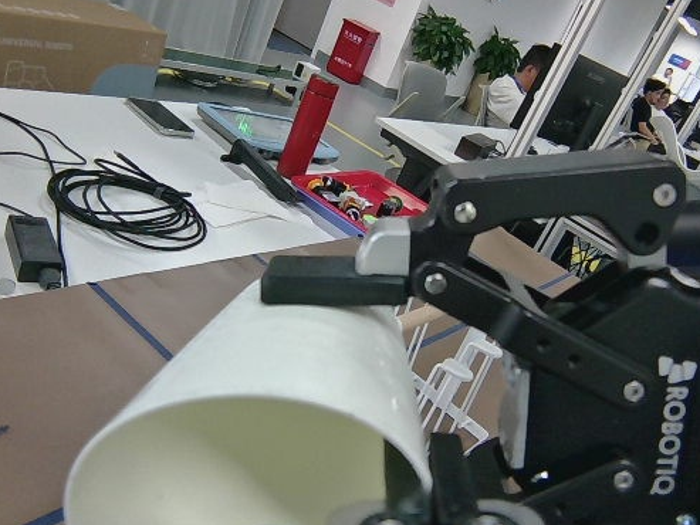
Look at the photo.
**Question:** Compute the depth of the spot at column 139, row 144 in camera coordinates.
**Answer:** 124.7 centimeters

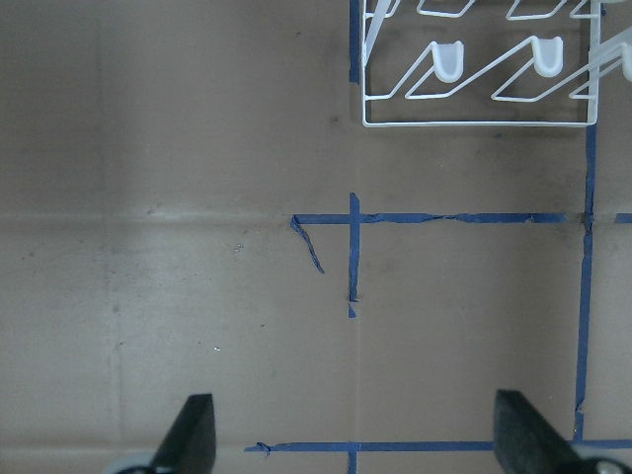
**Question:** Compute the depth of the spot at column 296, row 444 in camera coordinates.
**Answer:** 48.3 centimeters

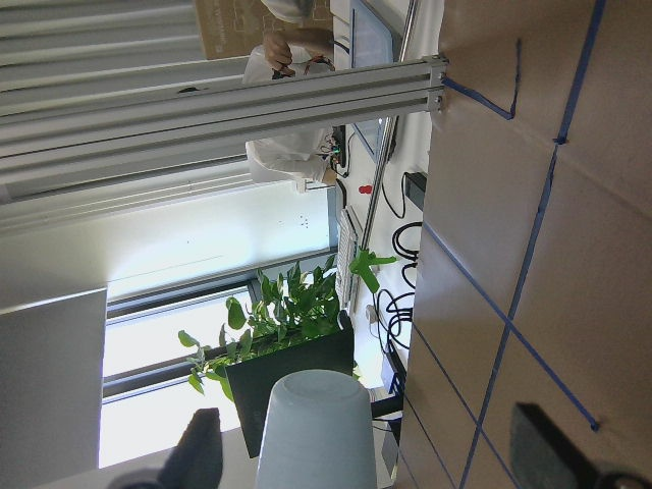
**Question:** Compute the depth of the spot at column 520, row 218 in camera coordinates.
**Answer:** 53.5 centimeters

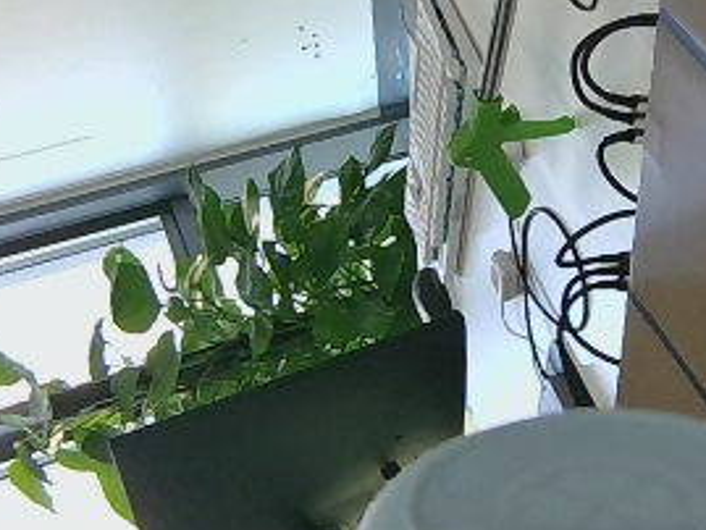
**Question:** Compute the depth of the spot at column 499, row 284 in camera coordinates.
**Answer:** 136.2 centimeters

